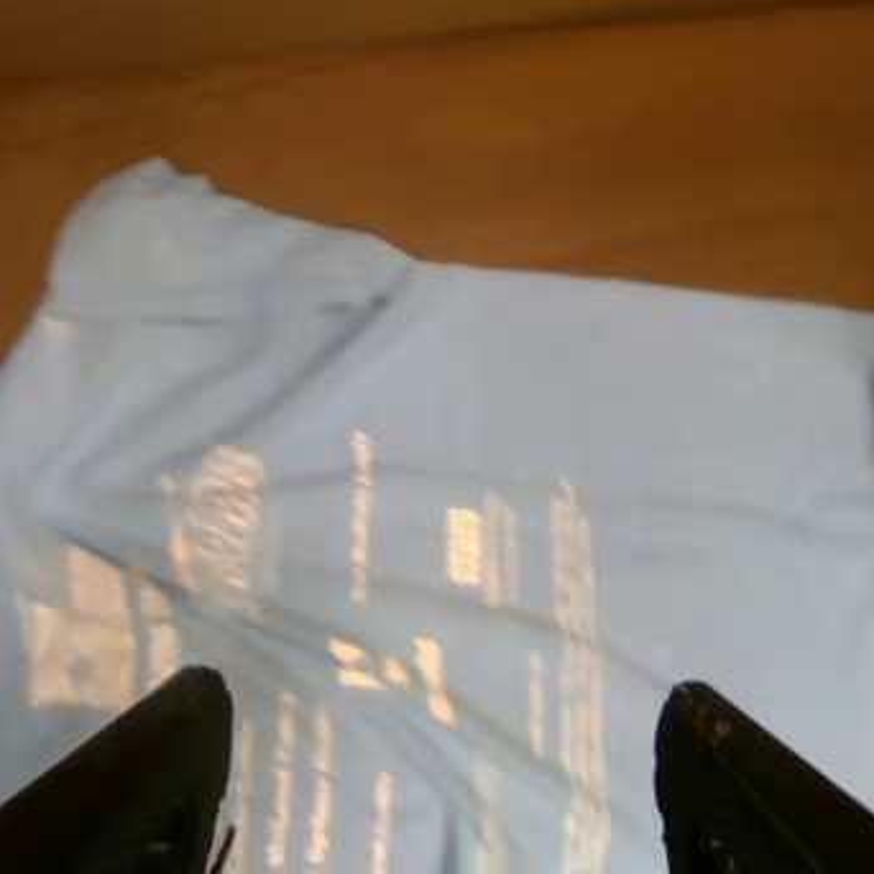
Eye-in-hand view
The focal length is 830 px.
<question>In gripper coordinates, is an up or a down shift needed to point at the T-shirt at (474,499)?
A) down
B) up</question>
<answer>A)</answer>
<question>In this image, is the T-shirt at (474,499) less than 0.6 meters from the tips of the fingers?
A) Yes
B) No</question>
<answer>A)</answer>
